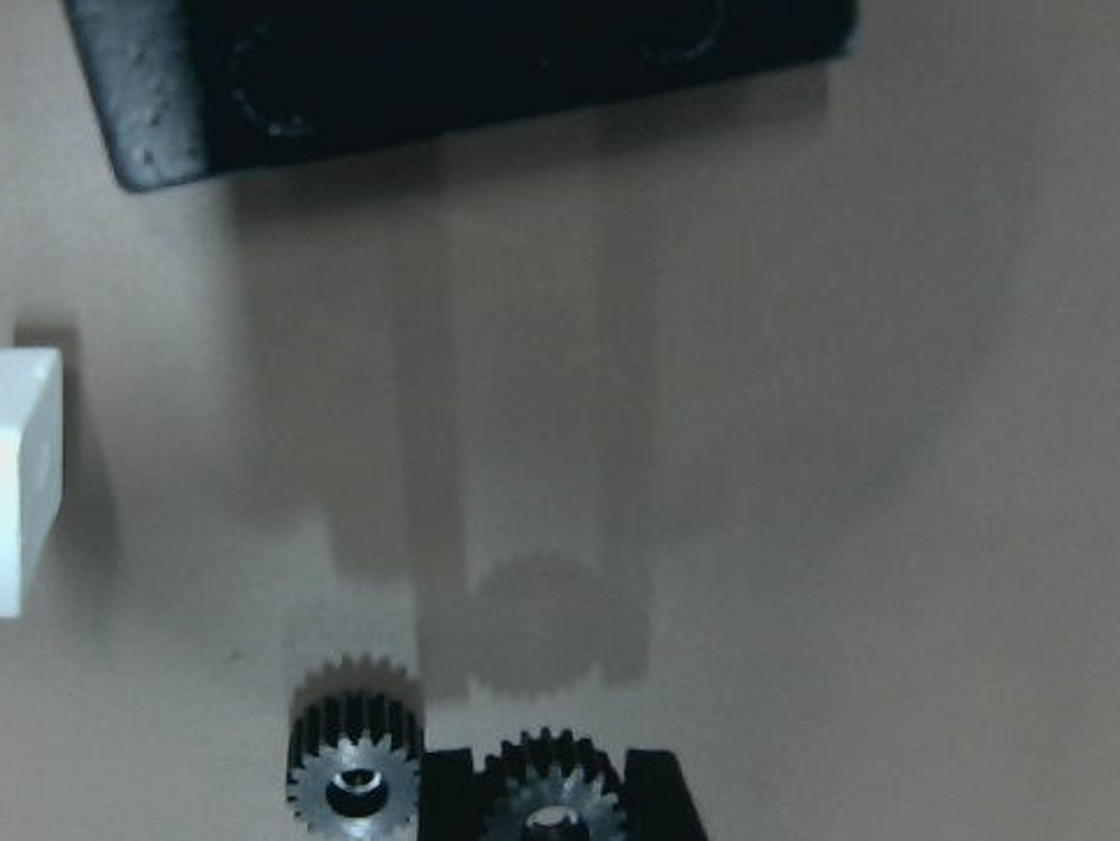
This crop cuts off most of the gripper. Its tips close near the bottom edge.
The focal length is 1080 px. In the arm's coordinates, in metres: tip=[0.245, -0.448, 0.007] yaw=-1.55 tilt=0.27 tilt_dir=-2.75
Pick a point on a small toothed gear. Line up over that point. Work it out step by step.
Small toothed gear: at (357, 741)
Where the gripper would land: (548, 817)
Gap right in the picture ≈ -0.028 m
Gap up in the picture ≈ 0.013 m
Picture right, in the arm's axes = (cos(yaw), sin(yaw)) = (cos(-1.55), sin(-1.55)) = (0.021, -1.000)
Picture up, in the arm's axes = (-sin(yaw), cos(yaw)) = (1.000, 0.021)
Move = gap right · picture right + gap up · picture up = -0.028 · (0.021, -1.000) + 0.013 · (1.000, 0.021) = (0.012, 0.028) m
Target = tip + move = (0.245, -0.448) + (0.012, 0.028) = (0.257, -0.420) m
Length of the move = √(0.012² + 0.028²) = 0.030 m
Lined up to begin with (within 0.02 m)? 0.030 ≥ 0.02, so no
